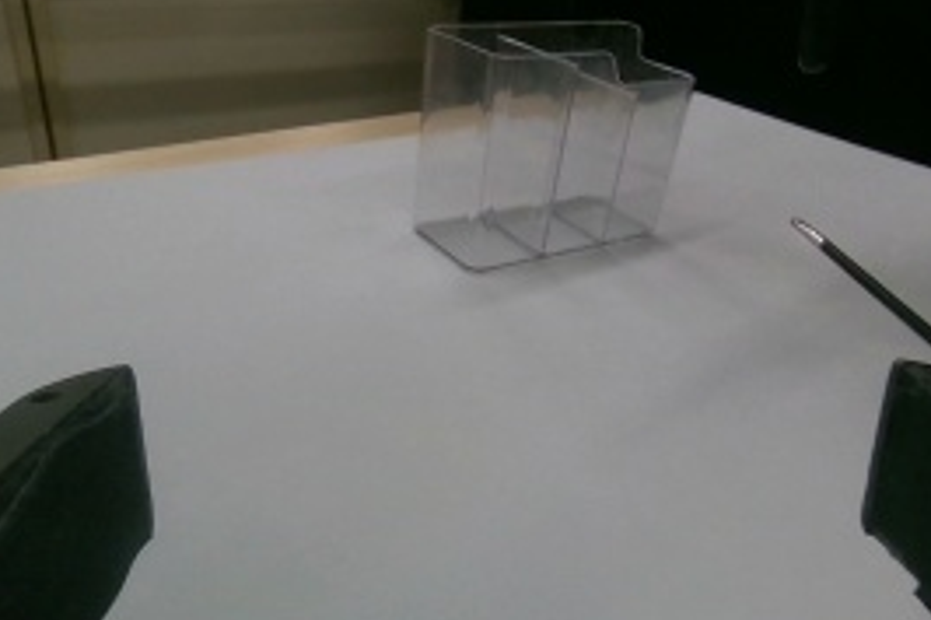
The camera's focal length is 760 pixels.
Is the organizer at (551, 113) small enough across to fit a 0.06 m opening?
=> no
